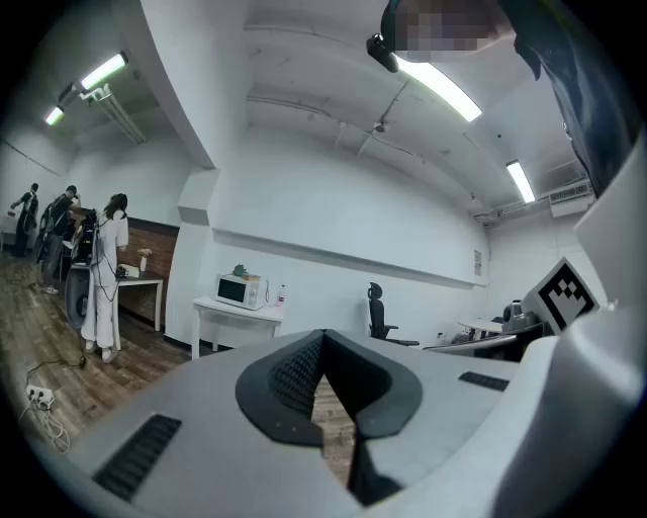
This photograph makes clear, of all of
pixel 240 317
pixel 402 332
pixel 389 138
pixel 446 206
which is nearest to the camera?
pixel 240 317

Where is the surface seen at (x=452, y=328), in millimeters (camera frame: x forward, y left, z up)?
(2355, -2664, -1428)

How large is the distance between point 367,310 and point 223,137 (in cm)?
282.9

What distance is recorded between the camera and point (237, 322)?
1634 mm

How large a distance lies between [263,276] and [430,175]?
301.5 centimetres

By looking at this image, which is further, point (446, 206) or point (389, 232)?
point (446, 206)

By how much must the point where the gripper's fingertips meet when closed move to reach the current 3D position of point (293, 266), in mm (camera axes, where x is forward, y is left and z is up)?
(1728, 339, -53)

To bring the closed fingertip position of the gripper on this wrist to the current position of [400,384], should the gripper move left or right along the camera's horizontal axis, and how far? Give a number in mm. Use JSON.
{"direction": "right", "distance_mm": 24}

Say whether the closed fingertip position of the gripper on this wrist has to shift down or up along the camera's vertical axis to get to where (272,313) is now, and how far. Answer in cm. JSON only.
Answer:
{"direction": "down", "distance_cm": 45.4}

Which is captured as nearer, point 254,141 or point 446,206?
point 254,141

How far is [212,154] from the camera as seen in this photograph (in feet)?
4.051

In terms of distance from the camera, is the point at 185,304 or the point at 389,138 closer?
the point at 185,304

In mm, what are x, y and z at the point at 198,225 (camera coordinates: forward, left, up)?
(1462, 1405, 379)

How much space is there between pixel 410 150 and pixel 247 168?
2.241 meters

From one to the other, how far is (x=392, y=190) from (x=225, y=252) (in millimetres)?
2474

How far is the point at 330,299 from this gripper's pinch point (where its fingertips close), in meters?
1.861

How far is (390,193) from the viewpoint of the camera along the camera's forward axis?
2.072 metres

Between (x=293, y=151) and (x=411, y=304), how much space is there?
112.53 inches

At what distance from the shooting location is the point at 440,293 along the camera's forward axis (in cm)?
232.0

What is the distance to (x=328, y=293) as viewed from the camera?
190.4 centimetres

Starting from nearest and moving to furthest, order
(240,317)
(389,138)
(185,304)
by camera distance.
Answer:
(240,317)
(185,304)
(389,138)

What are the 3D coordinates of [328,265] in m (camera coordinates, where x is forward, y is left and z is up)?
(1.935, -0.093, -0.098)

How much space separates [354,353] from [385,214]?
7.322 feet

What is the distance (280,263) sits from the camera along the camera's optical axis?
1.807 meters

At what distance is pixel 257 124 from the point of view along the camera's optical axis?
67.26 inches

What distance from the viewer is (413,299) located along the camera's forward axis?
217.7 cm

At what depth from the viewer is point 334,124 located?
1.627 m
